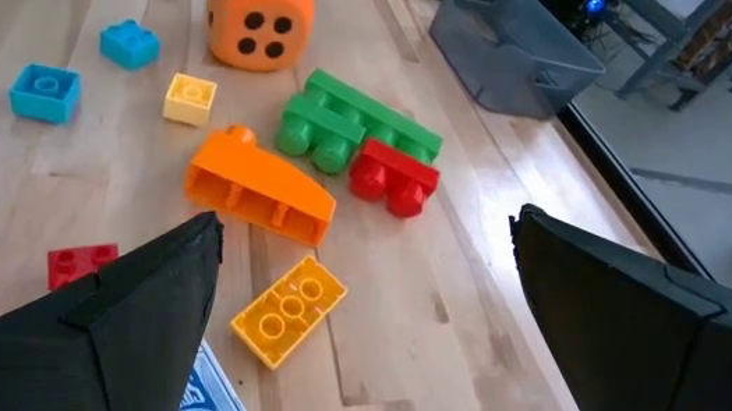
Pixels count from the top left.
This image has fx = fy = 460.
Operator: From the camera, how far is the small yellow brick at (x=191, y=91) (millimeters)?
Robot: 338 millimeters or so.
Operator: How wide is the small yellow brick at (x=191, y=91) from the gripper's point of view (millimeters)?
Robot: It's about 32 millimeters across.
